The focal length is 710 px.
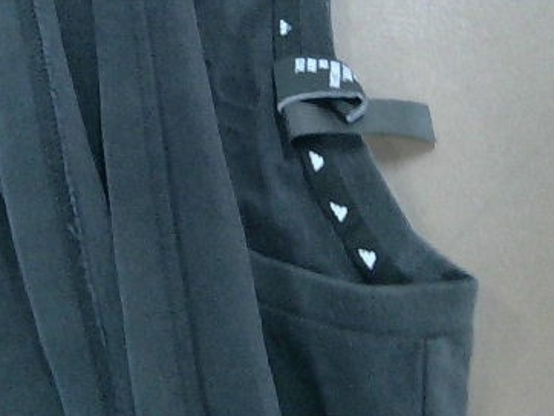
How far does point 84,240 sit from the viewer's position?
23.9 cm

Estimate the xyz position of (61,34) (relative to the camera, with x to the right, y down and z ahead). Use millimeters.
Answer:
(-83, -67, 264)

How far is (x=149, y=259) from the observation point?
0.758ft

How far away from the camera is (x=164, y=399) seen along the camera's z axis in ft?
0.719

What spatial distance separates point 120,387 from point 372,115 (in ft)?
0.418

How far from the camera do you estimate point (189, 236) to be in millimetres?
233

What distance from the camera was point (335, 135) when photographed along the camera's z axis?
0.254m

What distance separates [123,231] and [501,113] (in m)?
0.145

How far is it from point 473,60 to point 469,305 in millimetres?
96

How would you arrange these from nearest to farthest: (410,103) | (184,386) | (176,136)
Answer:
(184,386) < (176,136) < (410,103)

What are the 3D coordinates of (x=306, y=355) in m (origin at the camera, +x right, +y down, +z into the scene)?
(0.009, 0.048, 0.236)

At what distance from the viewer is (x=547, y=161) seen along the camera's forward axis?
0.263 m

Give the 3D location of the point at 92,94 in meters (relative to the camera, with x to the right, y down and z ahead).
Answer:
(-0.068, -0.042, 0.256)

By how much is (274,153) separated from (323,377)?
0.257 feet

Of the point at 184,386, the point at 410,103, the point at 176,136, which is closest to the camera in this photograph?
the point at 184,386

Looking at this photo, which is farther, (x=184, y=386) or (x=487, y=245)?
(x=487, y=245)

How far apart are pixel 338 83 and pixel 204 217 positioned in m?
0.069

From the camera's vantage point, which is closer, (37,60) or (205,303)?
(205,303)

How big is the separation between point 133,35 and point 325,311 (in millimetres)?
119

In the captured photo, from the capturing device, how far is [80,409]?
22.7cm

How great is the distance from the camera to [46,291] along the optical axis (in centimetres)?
23.4

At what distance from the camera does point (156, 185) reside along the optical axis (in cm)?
23.8
